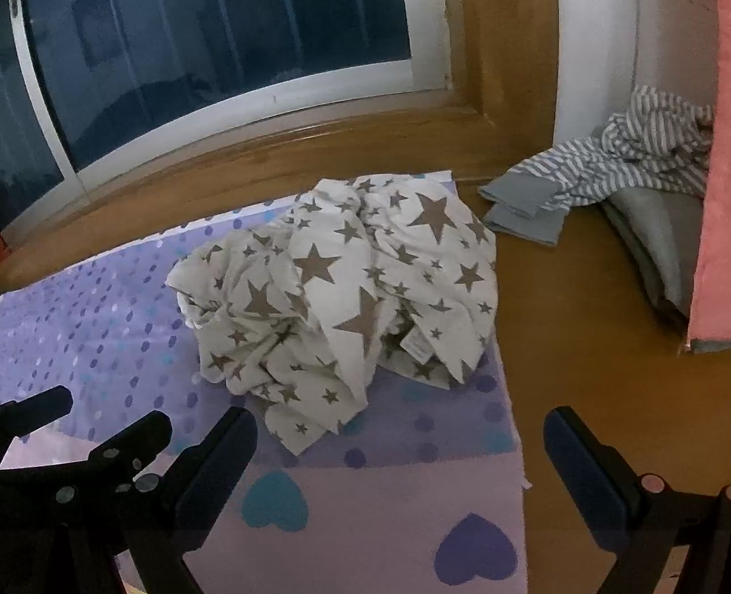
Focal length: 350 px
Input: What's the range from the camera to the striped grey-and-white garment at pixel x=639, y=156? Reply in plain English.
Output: From where the picture was taken, the striped grey-and-white garment at pixel x=639, y=156 is about 26 centimeters away.
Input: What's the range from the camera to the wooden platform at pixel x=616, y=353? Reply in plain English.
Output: From where the picture was taken, the wooden platform at pixel x=616, y=353 is about 20 centimeters away.
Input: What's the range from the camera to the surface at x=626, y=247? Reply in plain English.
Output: From where the picture was taken, the surface at x=626, y=247 is about 27 centimeters away.
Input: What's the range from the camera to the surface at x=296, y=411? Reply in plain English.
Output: From where the picture was taken, the surface at x=296, y=411 is about 21 centimeters away.
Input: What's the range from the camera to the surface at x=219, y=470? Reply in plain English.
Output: From where the picture was taken, the surface at x=219, y=470 is about 8 centimeters away.
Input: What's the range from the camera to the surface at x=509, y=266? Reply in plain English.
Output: From where the picture was taken, the surface at x=509, y=266 is about 28 centimeters away.
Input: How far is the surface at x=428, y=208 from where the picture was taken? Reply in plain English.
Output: The distance between the lens and the surface at x=428, y=208 is 24 centimeters.
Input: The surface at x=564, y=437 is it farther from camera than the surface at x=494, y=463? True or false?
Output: false
